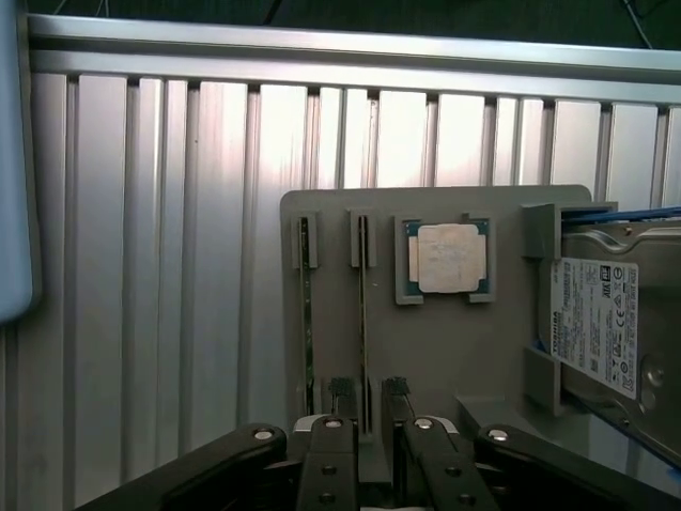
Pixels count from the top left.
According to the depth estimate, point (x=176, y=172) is 0.281 m from the camera.
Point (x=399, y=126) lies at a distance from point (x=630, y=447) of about 0.280 m.
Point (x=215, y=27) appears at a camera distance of 0.278 m.
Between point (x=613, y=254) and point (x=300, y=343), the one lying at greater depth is point (x=300, y=343).
